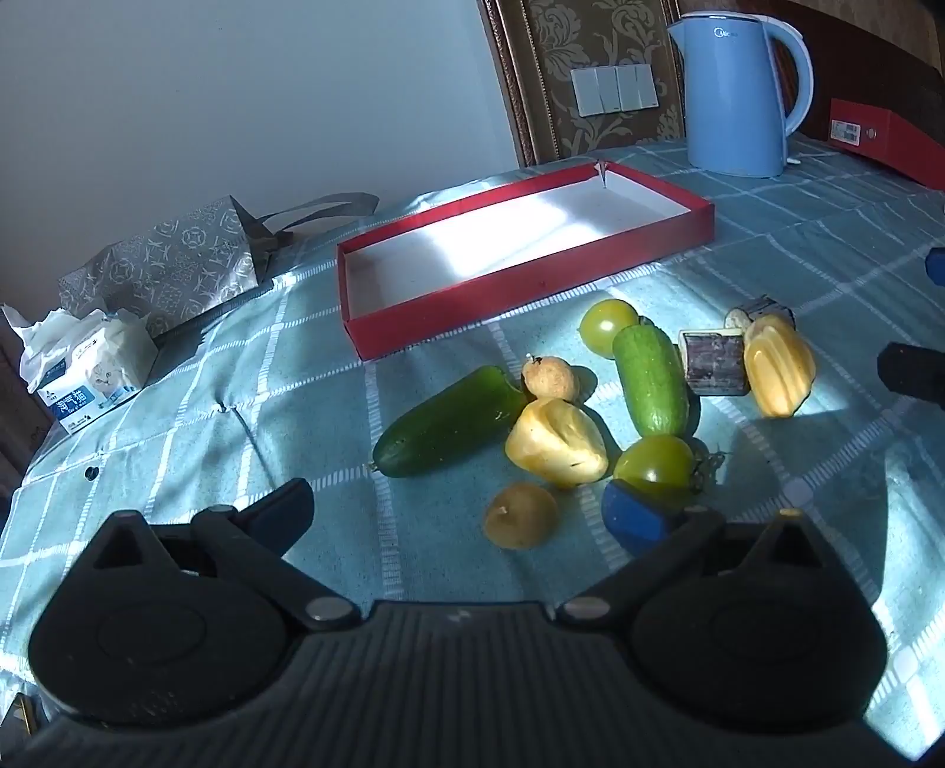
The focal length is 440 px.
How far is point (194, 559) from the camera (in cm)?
7.5
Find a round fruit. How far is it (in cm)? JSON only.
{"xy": [608, 315], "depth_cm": 23.3}
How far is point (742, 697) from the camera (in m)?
0.035
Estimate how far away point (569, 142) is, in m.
0.678
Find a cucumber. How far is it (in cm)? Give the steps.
Position in the image: (477, 409)
Endpoints: (380, 471), (516, 388)
Size in pixels = √((516 - 380)² + (471 - 388)²) = 159 px
True size ≈ 7.6 cm
Depth = focal length × true size / size in pixels = 440 × 7.6 / 159 = 21.0 cm
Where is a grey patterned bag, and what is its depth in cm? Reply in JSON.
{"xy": [172, 273], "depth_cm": 44.1}
